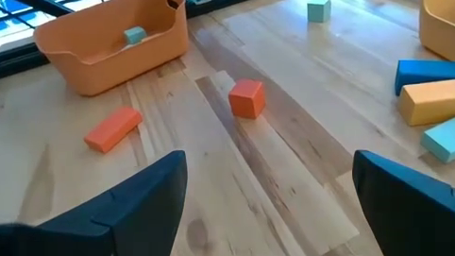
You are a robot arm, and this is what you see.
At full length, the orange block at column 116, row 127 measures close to 6 cm.
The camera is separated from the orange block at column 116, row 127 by 34 cm.
